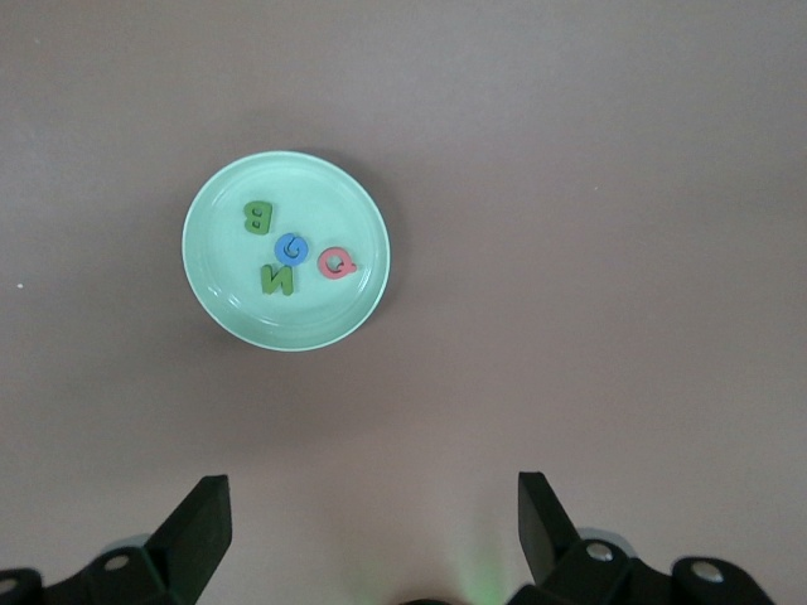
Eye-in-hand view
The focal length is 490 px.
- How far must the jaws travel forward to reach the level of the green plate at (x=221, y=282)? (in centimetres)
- 33.8 centimetres forward.
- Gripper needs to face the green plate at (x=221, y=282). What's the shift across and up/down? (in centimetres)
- You'd go 17.3 centimetres to the left and 4.3 centimetres up.
